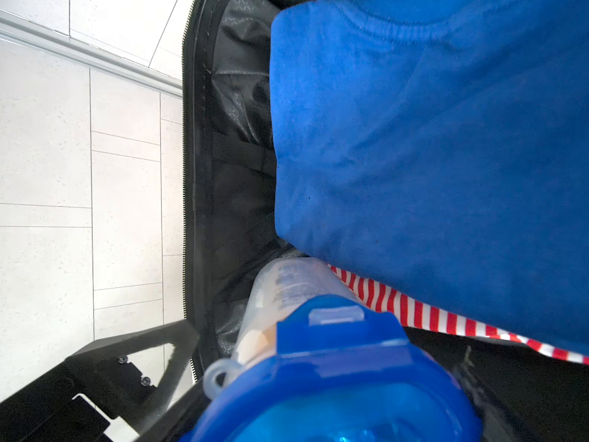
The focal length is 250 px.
In the wrist camera image, what side-to-side and up-down translation aligns the tool tip with the folded blue shirt @ column 489, row 150? Answer: 6.7 centimetres to the right and 7.1 centimetres up
Tool tip moves 3 centimetres along its heading. Still short of the folded blue shirt @ column 489, row 150 afterwards? Answer: yep
